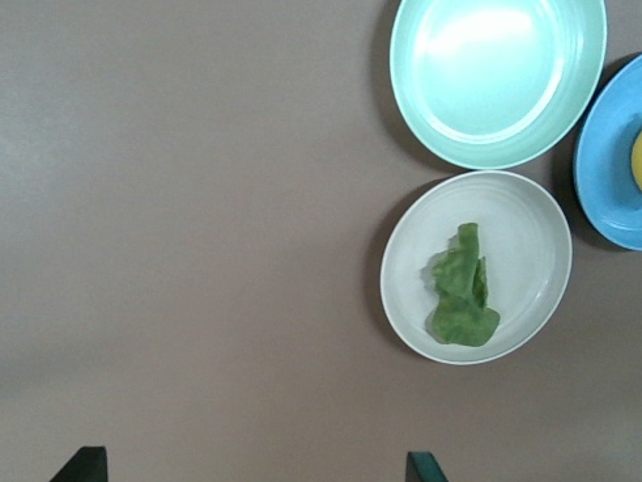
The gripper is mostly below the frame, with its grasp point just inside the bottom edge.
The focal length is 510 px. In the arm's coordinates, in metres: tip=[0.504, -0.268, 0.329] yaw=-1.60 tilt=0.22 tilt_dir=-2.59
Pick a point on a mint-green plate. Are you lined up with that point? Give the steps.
Mint-green plate: pixel (498, 43)
Going straight down, the gripper lands at: (235, 256)
Error right in the image ≈ 0.244 m
Error up in the image ≈ 0.187 m
Image right, in the arm's axes = (cos(yaw), sin(yaw)) = (cos(-1.60), sin(-1.60)) = (-0.029, -1.000)
Image up, in the arm's axes = (-sin(yaw), cos(yaw)) = (1.000, -0.029)
Move = error right × image right + error up × image up = 0.244 × (-0.029, -1.000) + 0.187 × (1.000, -0.029) = (0.180, -0.249) m
Goal = tip + move = (0.504, -0.268) + (0.180, -0.249) = (0.684, -0.517) m
Length of the move = √(0.180² + (-0.249)²) = 0.307 m
Lined up (within 0.02 m)? 0.307 ≥ 0.02, so no
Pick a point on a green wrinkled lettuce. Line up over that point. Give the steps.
Green wrinkled lettuce: pixel (463, 318)
Going straight down, the gripper lands at: (235, 256)
Error right in the image ≈ 0.218 m
Error up in the image ≈ -0.065 m
Image right, in the arm's axes = (cos(yaw), sin(yaw)) = (cos(-1.60), sin(-1.60)) = (-0.029, -1.000)
Image up, in the arm's axes = (-sin(yaw), cos(yaw)) = (1.000, -0.029)
Move = error right × image right + error up × image up = 0.218 × (-0.029, -1.000) + (-0.065) × (1.000, -0.029) = (-0.071, -0.216) m
Goal = tip + move = (0.504, -0.268) + (-0.071, -0.216) = (0.433, -0.484) m
Length of the move = √((-0.071)² + (-0.216)²) = 0.227 m
Lined up before the move (within 0.02 m)? 0.227 ≥ 0.02, so no
